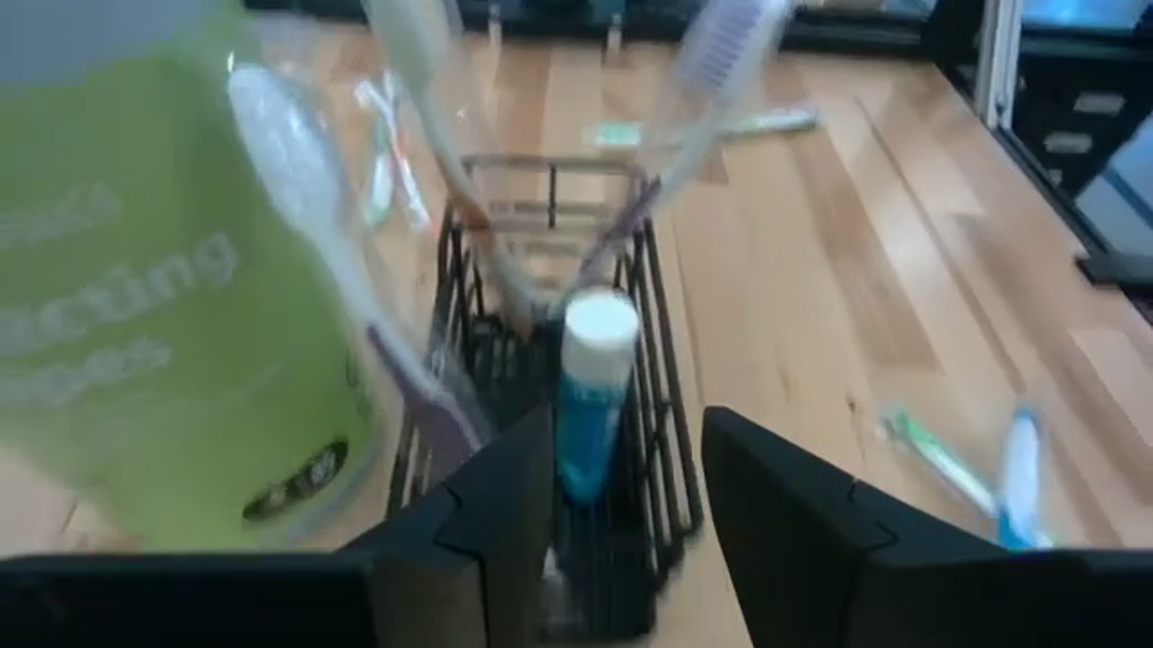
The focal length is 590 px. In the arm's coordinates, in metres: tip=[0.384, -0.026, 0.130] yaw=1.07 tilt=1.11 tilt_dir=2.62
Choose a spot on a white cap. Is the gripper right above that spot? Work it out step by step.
White cap: at (602, 323)
Going straight down, the gripper lands at: (592, 635)
Gap right in the picture ≈ -0.001 m
Gap up in the picture ≈ 0.061 m
Picture right, in the arm's axes = (cos(yaw), sin(yaw)) = (cos(1.07), sin(1.07)) = (0.480, 0.877)
Picture up, in the arm's axes = (-sin(yaw), cos(yaw)) = (-0.877, 0.480)
Move = gap right × picture right + gap up × picture up = -0.001 × (0.480, 0.877) + 0.061 × (-0.877, 0.480) = (-0.054, 0.028) m
New position = tip + move = (0.384, -0.026) + (-0.054, 0.028) = (0.330, 0.002) m
Length of the move = √((-0.054)² + 0.028²) = 0.061 m
Lined up (within 0.02 m)? 0.061 ≥ 0.02, so no
